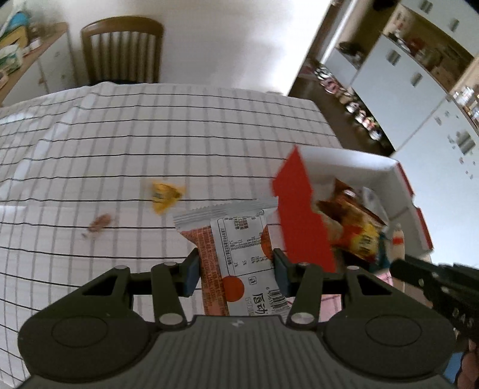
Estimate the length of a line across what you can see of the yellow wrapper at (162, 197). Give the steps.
Physical size ≈ 4.7 cm
Edges: (151, 197), (181, 197)
Size in the image = 181 - 151 = 30 px
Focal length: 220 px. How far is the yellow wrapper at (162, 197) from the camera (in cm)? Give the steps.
Depth = focal length · physical size / size in the image = 220 · 4.7 / 30 = 34.5 cm
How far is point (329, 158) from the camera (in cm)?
36.1
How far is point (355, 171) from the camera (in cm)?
40.7
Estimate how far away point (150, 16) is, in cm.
71.6
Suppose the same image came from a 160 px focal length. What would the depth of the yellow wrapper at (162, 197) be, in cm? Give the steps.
Depth = focal length · physical size / size in the image = 160 · 4.7 / 30 = 25.1 cm
